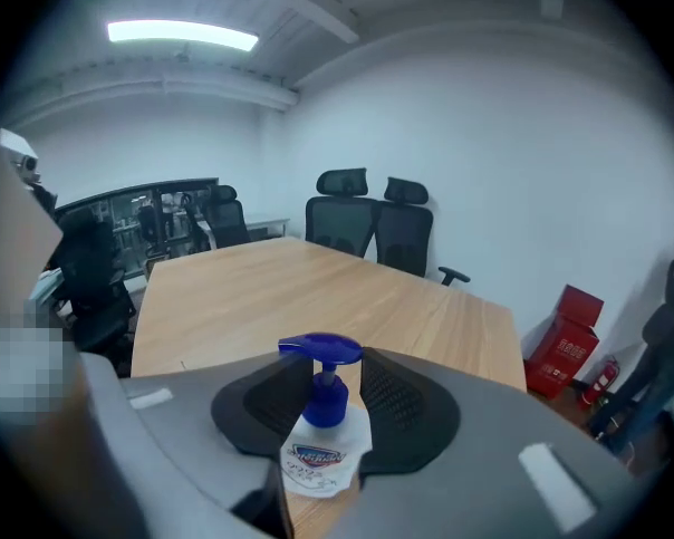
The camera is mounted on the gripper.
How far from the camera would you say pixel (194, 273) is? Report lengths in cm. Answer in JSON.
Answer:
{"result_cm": 46.7}
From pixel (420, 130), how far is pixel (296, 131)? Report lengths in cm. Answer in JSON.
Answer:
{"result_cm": 135.9}
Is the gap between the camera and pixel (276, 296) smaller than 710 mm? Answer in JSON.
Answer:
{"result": true}
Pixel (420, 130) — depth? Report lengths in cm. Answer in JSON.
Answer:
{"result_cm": 83.9}
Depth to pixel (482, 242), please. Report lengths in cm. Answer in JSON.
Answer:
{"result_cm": 80.7}
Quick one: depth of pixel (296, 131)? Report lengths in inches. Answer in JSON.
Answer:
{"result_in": 60.4}
